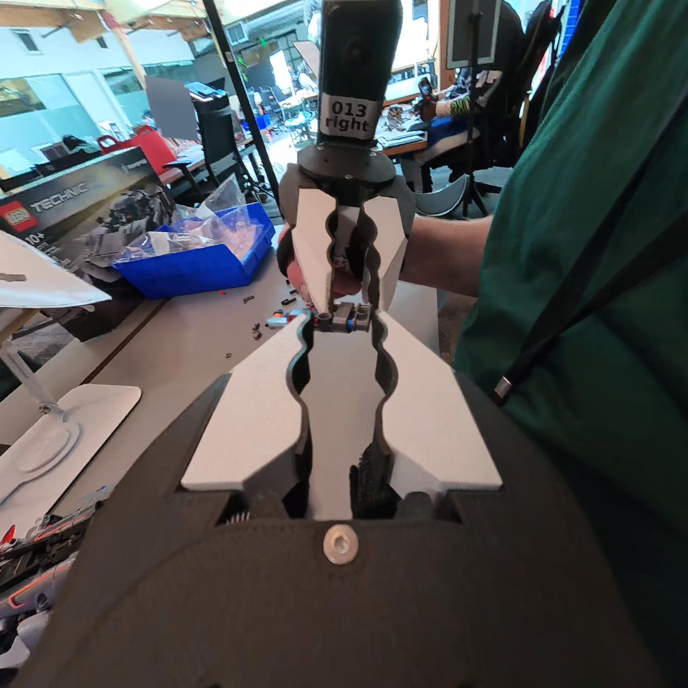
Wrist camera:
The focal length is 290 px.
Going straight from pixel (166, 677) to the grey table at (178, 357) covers 52.7 cm.
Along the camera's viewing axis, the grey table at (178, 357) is 49.4 cm out.
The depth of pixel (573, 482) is 17.1 cm.
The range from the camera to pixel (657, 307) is 13.0 cm.
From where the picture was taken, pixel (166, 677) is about 3.7 cm away.
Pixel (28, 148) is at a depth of 464.7 cm.
